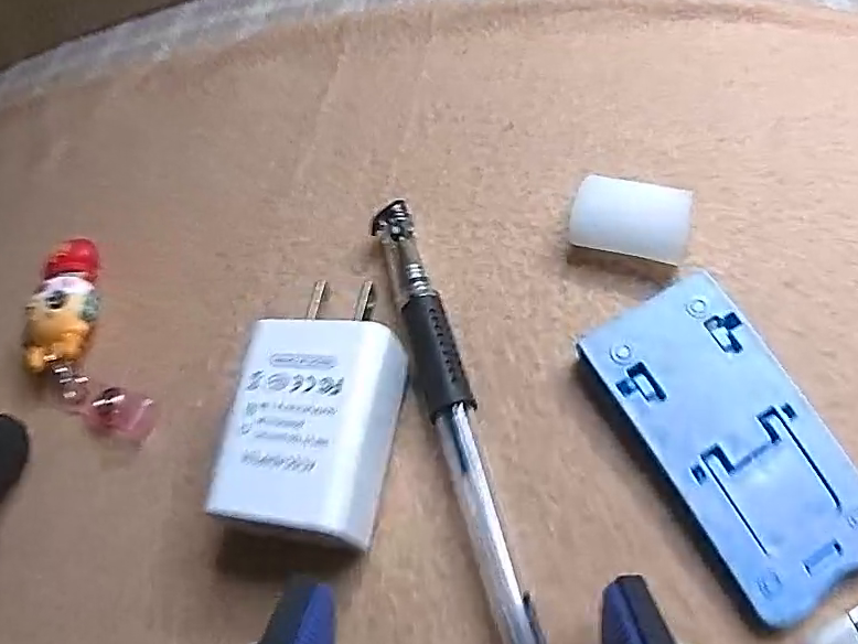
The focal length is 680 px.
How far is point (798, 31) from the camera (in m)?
0.188
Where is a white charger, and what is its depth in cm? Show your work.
Location: (304, 450)
Endpoints: (237, 389), (395, 424)
Apparent size = √((395 − 237)² + (424 − 389)²) = 162 px
Actual size ≈ 3.6 cm
Depth = focal length × actual size / apparent size = 680 × 3.6 / 162 = 15.1 cm
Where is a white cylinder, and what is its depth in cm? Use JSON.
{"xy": [617, 216], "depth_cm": 16.0}
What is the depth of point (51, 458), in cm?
18.2
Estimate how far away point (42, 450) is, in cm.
18.4
